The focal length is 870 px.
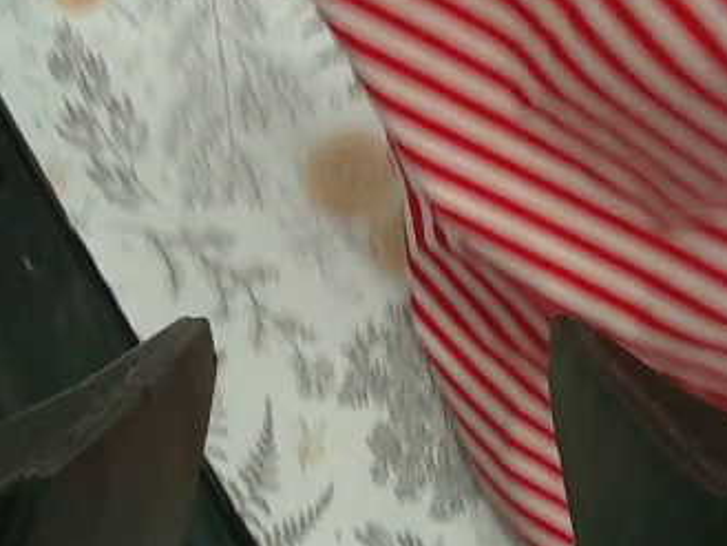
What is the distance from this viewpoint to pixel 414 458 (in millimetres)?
340

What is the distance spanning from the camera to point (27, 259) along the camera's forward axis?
0.399m

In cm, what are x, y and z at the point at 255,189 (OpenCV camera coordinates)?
(-4.7, -3.7, 38.2)

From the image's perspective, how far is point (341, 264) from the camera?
0.365m

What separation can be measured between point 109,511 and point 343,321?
10.37 inches

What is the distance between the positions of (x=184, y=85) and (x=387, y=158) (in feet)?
0.346

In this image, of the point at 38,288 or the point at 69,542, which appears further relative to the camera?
the point at 38,288

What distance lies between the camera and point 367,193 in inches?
14.59

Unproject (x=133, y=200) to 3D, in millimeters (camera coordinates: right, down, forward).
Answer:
(-103, -33, 392)

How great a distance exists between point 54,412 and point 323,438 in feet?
0.826

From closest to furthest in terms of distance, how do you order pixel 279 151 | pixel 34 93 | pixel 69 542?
1. pixel 69 542
2. pixel 279 151
3. pixel 34 93

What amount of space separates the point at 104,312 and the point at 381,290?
0.123m

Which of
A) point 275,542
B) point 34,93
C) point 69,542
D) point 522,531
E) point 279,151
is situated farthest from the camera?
point 34,93

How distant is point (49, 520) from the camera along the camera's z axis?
3.15 inches

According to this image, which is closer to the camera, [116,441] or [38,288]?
[116,441]

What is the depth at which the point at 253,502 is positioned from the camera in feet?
1.140

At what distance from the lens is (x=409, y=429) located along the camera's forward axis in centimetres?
34.3

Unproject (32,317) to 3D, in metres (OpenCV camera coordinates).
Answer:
(-0.147, 0.019, 0.390)

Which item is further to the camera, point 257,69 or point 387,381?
point 257,69

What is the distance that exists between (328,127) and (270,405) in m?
0.123

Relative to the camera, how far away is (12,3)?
1.426 ft

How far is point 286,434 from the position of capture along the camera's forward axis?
1.155ft

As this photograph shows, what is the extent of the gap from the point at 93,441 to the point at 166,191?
1.013ft
